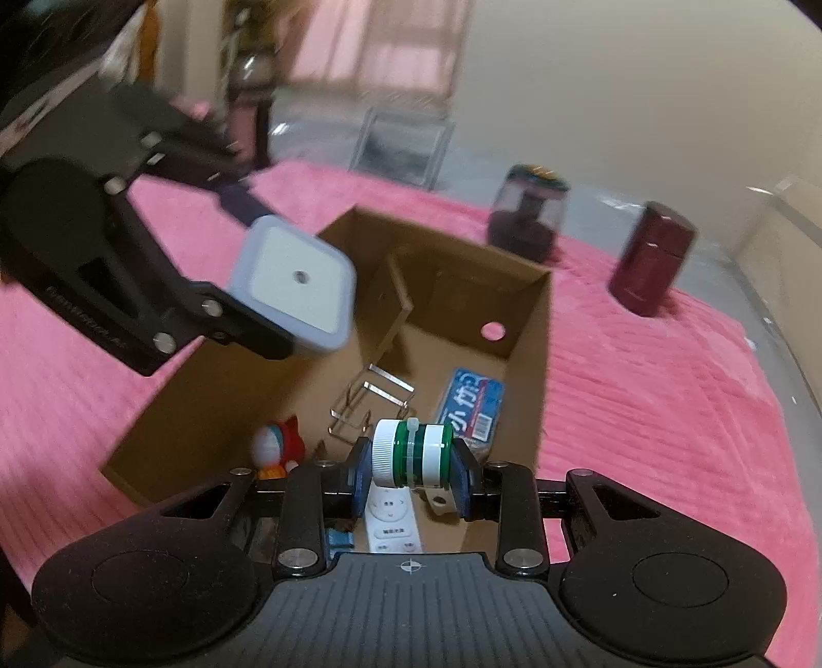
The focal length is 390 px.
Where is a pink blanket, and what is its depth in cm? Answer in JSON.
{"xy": [642, 401], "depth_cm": 42.6}
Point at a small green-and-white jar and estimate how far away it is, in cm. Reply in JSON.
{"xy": [412, 455], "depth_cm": 13.3}
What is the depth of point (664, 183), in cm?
103.6
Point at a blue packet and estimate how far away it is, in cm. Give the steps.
Location: (470, 404)
Endpoints: (442, 402), (496, 421)
Apparent span = sqrt((496 - 442)^2 + (421 - 402)^2) = 57 px
True span: about 5.2 cm
Distance from the camera = focal length * true span / apparent span = 390 * 5.2 / 57 = 35.6 cm
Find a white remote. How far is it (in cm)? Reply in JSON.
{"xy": [393, 519], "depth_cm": 27.4}
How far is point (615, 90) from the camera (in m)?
0.914
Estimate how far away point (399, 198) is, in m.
0.720
